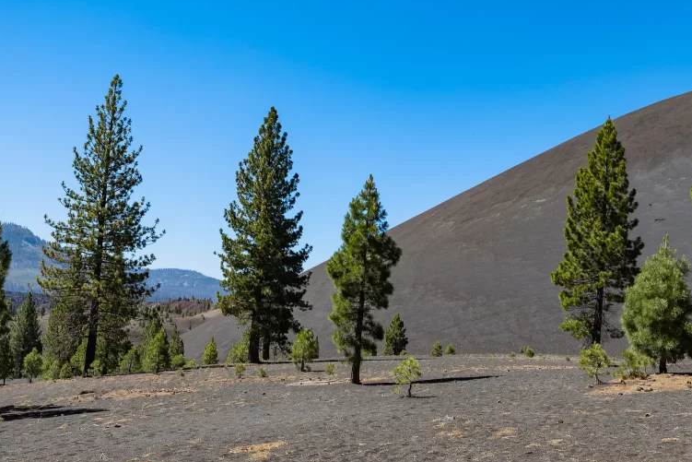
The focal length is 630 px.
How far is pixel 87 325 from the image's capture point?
129ft

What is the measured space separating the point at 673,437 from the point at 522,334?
6510 centimetres

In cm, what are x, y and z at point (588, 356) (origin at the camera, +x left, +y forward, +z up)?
(-889, 2311, -459)

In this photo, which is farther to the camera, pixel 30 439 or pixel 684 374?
pixel 684 374

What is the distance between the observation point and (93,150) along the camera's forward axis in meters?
40.0

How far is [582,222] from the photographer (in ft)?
133

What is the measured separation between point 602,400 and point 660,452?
24.2ft

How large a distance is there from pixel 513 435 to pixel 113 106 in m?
35.0

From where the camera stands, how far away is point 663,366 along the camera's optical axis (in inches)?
970

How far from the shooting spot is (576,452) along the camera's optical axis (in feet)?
37.7

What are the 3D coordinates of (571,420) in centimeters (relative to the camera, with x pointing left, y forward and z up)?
(-535, 1500, -447)

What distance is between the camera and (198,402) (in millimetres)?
24562

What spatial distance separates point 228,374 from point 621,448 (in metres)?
26.6

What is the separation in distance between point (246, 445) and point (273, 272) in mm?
28702

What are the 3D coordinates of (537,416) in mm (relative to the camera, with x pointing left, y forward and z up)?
(-4833, 15951, -4663)

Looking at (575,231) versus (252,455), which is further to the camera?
(575,231)

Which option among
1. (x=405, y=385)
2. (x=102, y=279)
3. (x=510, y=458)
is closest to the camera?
(x=510, y=458)

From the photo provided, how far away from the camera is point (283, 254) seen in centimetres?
4439

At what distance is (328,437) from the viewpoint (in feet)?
49.1

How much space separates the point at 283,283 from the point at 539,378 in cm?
2192

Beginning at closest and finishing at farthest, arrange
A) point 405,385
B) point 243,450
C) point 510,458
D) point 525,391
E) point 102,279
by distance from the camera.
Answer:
1. point 510,458
2. point 243,450
3. point 525,391
4. point 405,385
5. point 102,279

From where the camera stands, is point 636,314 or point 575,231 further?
point 575,231

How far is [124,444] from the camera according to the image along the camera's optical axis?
15680 mm
